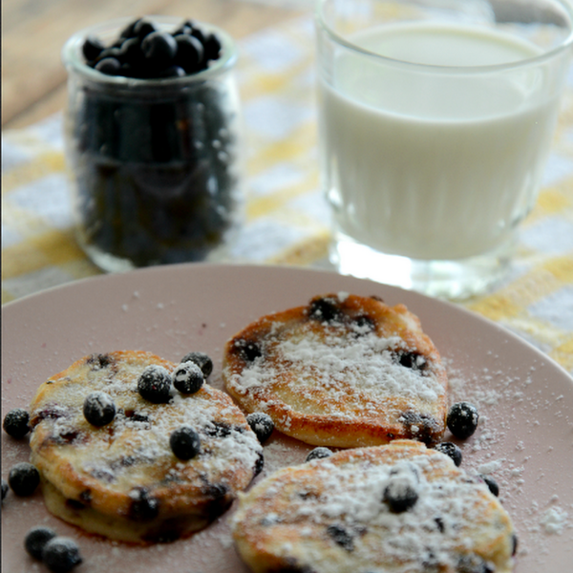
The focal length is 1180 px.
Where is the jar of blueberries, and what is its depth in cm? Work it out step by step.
Pixel: (152, 140)
Edges: (150, 18), (156, 263)
Span in pixels = √((156 − 150)² + (263 − 18)²) = 245 px
Real span ≈ 9.0 cm
Depth = focal length × real span / span in pixels = 1180 × 9.0 / 245 = 43.3 cm
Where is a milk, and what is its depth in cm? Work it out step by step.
Pixel: (433, 139)
Edges: (379, 250), (488, 31)
Span in pixels = √((488 − 379)² + (250 − 31)²) = 245 px
Real span ≈ 8.9 cm
Depth = focal length × real span / span in pixels = 1180 × 8.9 / 245 = 42.9 cm
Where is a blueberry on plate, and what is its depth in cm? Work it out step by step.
Pixel: (155, 384)
Edges: (152, 364), (159, 403)
Span in pixels = √((159 − 152)² + (403 − 364)²) = 40 px
Real span ≈ 1.2 cm
Depth = focal length × real span / span in pixels = 1180 × 1.2 / 40 = 35.4 cm
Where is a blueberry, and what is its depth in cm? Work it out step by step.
Pixel: (189, 53)
Edges: (183, 34), (194, 71)
Span in pixels = √((194 − 183)² + (71 − 34)²) = 39 px
Real span ≈ 1.4 cm
Depth = focal length × real span / span in pixels = 1180 × 1.4 / 39 = 42.4 cm
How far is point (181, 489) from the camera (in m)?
0.326
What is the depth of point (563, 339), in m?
0.434
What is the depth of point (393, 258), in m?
0.452
